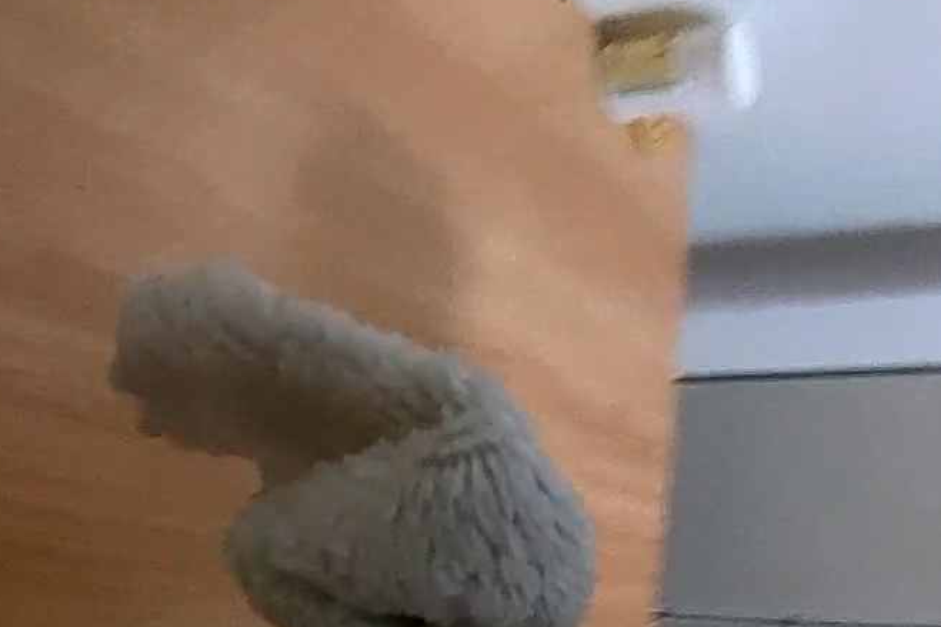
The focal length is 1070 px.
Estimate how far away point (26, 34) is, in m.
0.244
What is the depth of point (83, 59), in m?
0.261
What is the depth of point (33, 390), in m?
0.249
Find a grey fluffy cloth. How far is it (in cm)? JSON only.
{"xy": [407, 533], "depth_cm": 10.7}
